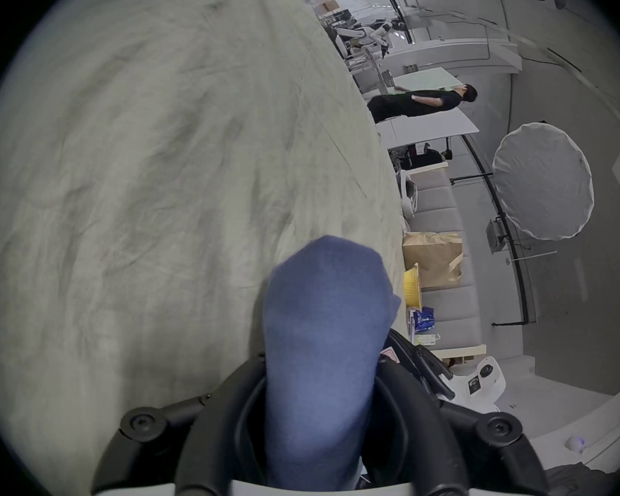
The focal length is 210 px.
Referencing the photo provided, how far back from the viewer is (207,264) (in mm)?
95

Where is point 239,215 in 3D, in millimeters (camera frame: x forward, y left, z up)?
(119, 42, 19)

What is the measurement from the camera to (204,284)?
0.092m

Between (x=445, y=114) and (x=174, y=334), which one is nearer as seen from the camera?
(x=174, y=334)

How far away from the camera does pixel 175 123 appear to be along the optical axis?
0.083 m

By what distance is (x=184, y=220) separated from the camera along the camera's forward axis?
3.45 inches

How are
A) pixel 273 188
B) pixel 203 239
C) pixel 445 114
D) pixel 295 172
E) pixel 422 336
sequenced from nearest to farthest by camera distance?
pixel 203 239
pixel 273 188
pixel 295 172
pixel 422 336
pixel 445 114

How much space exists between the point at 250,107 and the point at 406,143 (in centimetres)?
303.1

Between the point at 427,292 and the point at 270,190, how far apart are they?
1.058 metres

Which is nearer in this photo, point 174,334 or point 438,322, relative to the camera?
point 174,334

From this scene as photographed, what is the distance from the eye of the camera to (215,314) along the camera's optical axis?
0.308 ft

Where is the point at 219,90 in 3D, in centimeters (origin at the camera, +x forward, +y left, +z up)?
(10.9, 6.4, 10.9)

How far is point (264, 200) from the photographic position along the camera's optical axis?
0.461 feet

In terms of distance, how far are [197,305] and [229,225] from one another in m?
0.047

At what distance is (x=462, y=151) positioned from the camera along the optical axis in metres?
6.224

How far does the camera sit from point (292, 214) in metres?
0.168

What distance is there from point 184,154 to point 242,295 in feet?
0.273

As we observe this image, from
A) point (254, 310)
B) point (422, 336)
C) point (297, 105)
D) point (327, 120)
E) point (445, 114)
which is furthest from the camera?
point (445, 114)

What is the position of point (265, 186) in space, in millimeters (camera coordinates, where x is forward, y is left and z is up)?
(144, 32, 45)

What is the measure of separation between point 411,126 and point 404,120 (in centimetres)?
25.8

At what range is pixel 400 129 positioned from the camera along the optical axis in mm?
2713

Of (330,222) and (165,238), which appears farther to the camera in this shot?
(330,222)

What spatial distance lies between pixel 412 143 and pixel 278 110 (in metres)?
2.980
